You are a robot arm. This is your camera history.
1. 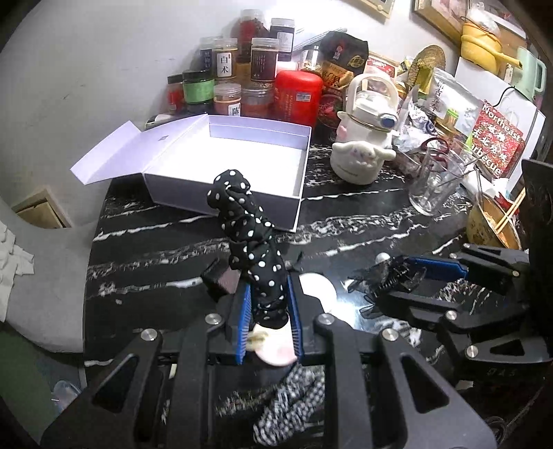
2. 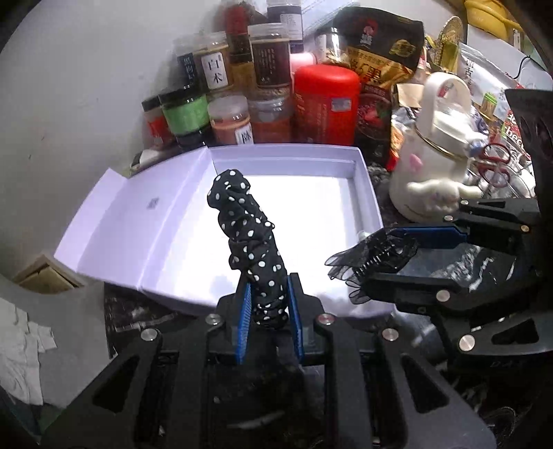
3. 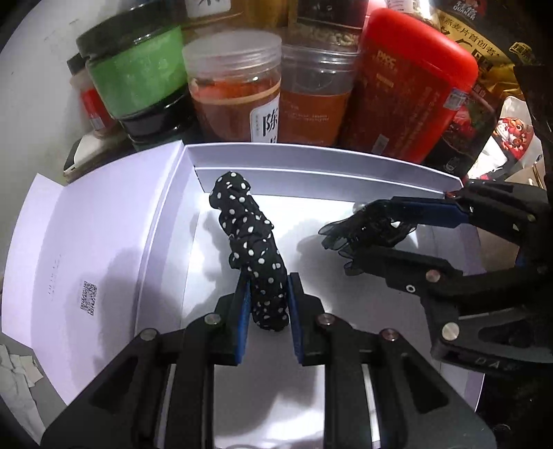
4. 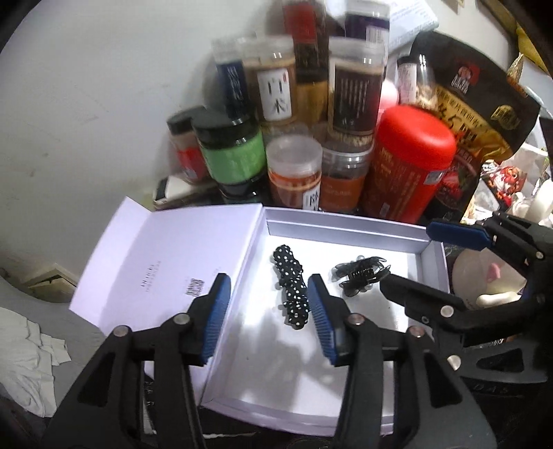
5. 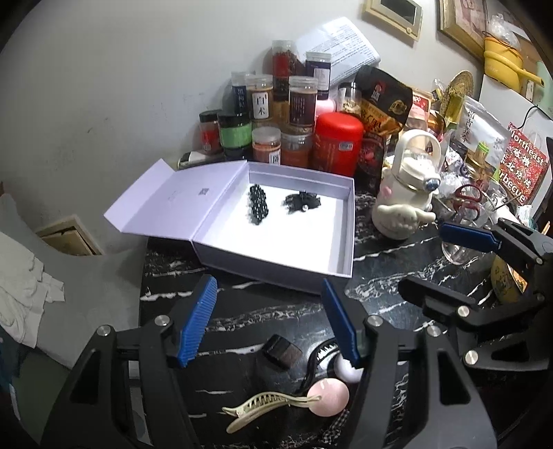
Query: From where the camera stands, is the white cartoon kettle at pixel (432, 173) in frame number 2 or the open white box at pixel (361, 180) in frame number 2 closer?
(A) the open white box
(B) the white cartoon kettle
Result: B
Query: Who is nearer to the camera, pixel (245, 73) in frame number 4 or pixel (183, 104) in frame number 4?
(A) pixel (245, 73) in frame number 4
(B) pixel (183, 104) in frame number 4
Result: A
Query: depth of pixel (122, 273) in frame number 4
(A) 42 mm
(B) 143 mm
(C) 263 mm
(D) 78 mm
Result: C
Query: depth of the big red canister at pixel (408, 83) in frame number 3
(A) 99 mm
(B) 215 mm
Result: A
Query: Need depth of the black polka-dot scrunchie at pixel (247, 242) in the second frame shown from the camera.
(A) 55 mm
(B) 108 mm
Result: B
